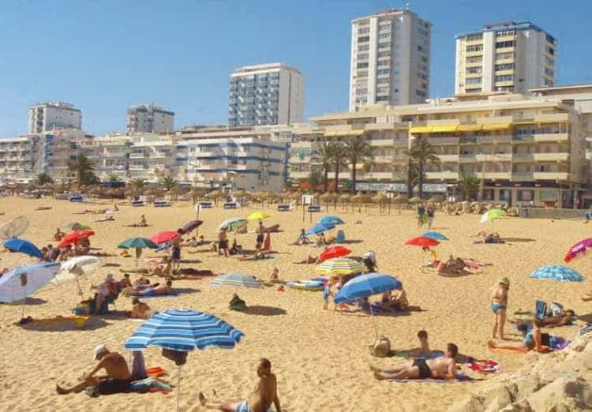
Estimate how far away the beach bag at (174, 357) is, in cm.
705.1
